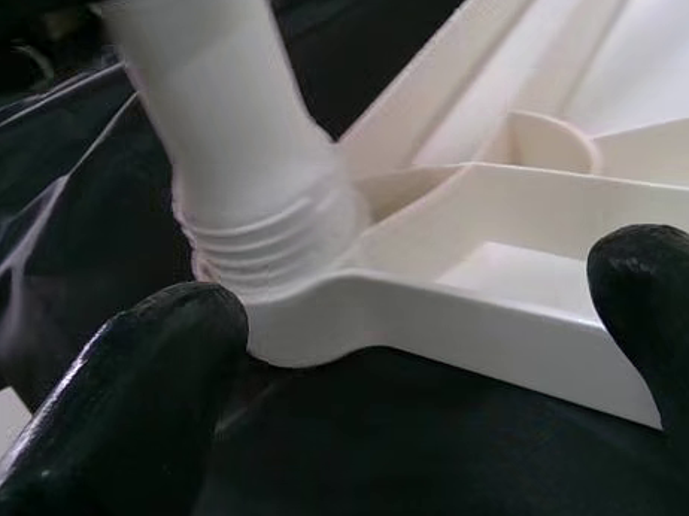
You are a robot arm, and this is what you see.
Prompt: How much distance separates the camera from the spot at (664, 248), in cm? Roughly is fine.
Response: 8 centimeters.

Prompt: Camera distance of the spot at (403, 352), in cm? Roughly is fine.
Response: 16 centimeters.

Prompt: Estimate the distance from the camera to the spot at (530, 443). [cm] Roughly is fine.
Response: 13 centimeters.

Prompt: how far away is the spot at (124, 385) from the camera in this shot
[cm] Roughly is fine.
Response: 7 centimeters.

